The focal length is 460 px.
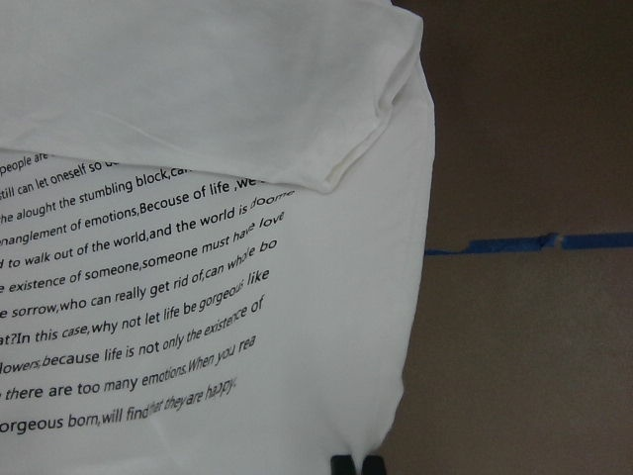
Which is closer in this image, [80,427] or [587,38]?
[80,427]

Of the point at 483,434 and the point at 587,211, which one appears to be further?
the point at 483,434

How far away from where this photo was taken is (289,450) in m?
0.207

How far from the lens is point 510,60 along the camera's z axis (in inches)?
11.24

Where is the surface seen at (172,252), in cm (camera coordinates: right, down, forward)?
(-8.4, 1.0, 26.6)

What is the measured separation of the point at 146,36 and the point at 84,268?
5.82 inches

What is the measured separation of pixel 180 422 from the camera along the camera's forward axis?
0.240 m

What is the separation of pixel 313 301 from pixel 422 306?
0.152 m

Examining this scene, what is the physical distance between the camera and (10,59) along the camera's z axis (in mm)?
299

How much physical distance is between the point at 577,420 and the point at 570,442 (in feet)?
0.060

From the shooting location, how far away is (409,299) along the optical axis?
0.210 meters

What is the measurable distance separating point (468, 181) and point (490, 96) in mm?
57

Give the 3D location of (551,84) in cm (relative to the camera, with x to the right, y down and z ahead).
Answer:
(14.5, -9.4, 28.4)

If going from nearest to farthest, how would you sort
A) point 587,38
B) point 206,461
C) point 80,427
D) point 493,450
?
point 206,461 → point 80,427 → point 587,38 → point 493,450

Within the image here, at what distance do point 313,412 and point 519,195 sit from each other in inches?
8.00

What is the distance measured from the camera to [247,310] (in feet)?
0.797

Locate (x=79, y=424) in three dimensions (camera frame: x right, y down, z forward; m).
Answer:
(-0.131, 0.103, 0.251)

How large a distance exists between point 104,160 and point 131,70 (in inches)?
2.30

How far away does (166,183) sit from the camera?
275 millimetres

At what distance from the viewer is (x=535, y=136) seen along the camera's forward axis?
295 mm

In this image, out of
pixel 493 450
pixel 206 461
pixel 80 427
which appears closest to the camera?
pixel 206 461

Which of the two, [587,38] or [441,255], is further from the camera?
[441,255]

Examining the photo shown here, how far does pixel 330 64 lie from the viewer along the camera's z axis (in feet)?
0.840
